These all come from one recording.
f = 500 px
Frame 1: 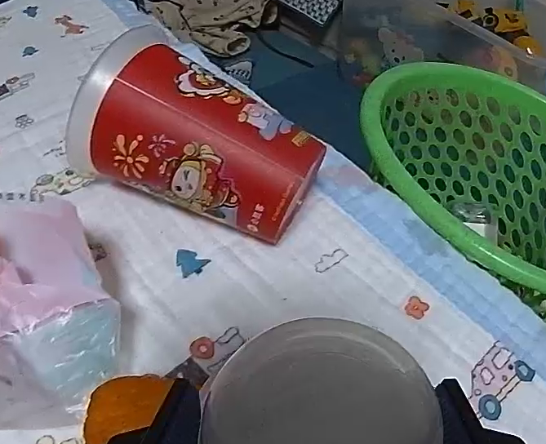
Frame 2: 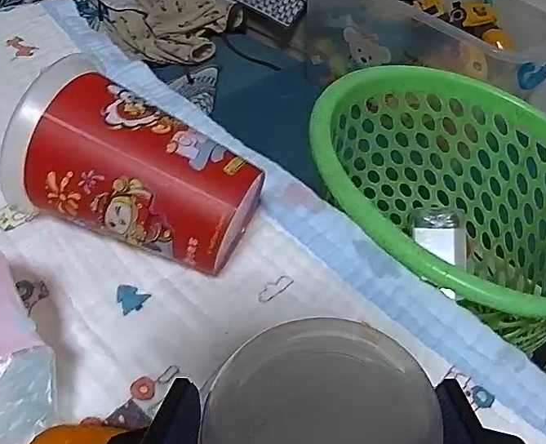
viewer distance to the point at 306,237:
0.28 meters
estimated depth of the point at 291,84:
0.97 meters
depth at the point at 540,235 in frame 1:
0.47 meters
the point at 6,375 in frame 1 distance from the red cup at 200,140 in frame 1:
0.13 meters
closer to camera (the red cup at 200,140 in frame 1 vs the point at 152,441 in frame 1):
the point at 152,441 in frame 1
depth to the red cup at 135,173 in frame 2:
0.22 meters
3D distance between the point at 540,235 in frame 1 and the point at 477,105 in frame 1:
0.15 meters
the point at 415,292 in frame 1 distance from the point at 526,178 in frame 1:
0.29 meters
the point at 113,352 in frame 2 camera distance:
0.22 meters
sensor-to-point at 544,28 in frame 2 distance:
0.80 meters
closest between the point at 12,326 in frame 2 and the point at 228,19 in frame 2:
the point at 12,326 in frame 2
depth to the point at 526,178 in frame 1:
0.46 meters
